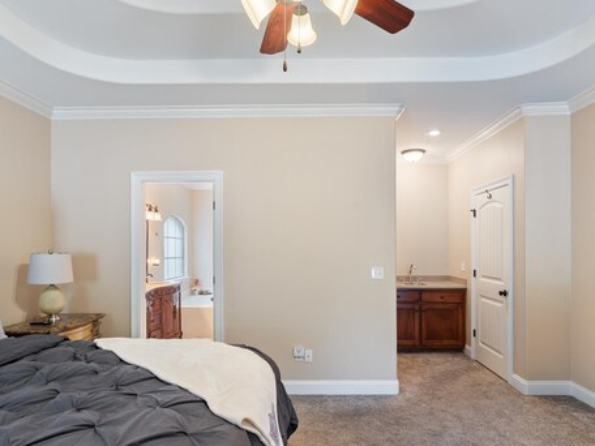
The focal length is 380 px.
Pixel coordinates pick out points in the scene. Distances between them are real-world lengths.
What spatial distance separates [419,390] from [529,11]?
3.15m

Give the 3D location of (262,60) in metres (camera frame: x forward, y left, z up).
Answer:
(3.05, 0.27, 1.28)

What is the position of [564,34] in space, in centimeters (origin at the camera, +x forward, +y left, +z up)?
(264, -189, 133)

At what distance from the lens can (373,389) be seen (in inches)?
133

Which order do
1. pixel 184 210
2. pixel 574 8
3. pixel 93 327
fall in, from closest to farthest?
pixel 574 8 → pixel 93 327 → pixel 184 210

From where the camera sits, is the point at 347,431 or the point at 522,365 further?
the point at 522,365

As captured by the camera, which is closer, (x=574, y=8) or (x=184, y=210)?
(x=574, y=8)

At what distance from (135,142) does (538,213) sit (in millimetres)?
3827

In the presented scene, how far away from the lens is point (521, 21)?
8.30 feet

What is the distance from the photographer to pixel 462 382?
12.0 feet

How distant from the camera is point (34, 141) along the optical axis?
351cm

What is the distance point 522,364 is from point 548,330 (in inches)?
15.7

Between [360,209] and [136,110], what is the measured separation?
230 cm

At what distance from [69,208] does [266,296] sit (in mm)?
2048

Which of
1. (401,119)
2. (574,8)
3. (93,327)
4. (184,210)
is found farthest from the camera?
(184,210)

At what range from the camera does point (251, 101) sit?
3445 mm

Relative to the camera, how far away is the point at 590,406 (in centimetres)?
302

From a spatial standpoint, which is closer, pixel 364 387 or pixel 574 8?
pixel 574 8

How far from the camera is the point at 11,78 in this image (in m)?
3.08

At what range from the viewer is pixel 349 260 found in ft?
11.5

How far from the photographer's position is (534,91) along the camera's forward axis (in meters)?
3.14

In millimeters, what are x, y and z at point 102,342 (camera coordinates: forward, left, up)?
(2300, 1178, -728)

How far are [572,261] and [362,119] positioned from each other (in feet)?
7.61
